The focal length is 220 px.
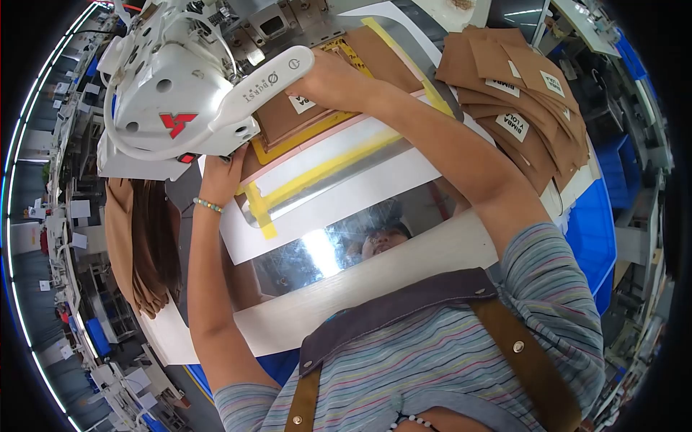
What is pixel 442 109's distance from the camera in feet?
0.96

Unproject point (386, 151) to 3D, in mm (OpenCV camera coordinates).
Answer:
(65, -108, 310)

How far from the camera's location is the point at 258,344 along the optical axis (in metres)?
0.38

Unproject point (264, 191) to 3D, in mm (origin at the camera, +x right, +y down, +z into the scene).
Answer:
(-126, -53, 343)

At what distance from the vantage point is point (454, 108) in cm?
29.0

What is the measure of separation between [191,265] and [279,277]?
0.496 feet

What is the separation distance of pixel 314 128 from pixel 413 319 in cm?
30.1

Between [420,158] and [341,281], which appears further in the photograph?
[341,281]

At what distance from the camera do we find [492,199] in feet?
0.75

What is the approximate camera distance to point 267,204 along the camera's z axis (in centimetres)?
34.1

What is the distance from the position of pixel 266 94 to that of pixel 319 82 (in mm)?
132

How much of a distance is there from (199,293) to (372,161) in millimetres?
337

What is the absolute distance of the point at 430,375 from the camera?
0.532 ft

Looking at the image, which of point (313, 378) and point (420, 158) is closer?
point (313, 378)

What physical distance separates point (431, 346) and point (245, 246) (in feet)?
1.05

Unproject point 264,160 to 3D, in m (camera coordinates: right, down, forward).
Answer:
(-0.127, -0.105, 0.336)

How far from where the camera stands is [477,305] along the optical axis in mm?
187

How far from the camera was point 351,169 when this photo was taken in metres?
0.32

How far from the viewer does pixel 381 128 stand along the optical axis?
0.31 metres

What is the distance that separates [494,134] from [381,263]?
288 mm

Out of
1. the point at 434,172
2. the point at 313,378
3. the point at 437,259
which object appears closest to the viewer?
the point at 313,378

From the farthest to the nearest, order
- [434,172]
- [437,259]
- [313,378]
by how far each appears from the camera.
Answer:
[437,259] > [434,172] > [313,378]

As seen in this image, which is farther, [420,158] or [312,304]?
[312,304]
